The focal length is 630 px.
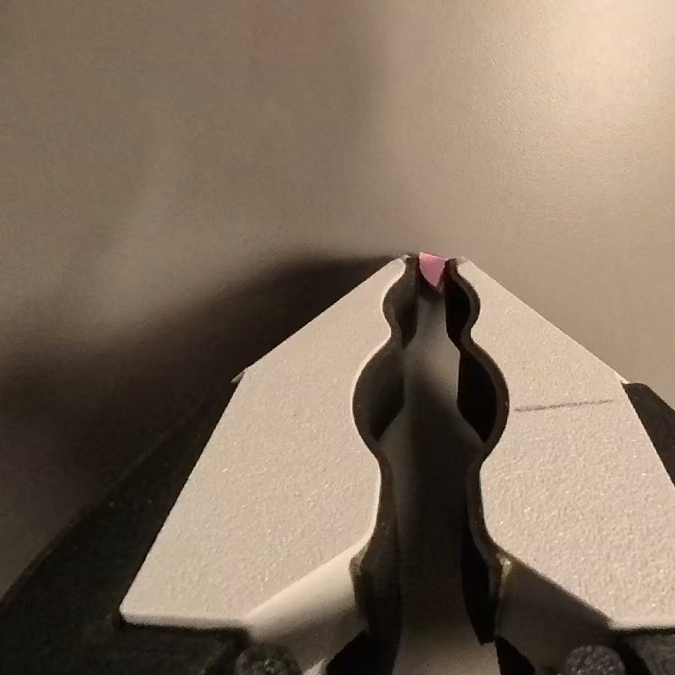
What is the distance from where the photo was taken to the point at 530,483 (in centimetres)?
7.7

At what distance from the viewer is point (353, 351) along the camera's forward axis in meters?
0.105

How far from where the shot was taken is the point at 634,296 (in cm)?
14.4

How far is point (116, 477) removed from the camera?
0.153 m

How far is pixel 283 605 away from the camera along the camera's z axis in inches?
2.68

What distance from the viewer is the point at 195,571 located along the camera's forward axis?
0.240ft

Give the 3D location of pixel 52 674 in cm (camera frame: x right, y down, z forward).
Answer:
(-2.6, 3.2, 6.6)

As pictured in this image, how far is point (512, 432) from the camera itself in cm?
8.4

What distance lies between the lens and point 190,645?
0.066 m

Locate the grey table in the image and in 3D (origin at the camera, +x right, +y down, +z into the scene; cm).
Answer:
(578, 57), at (6.8, -7.7, 16.4)
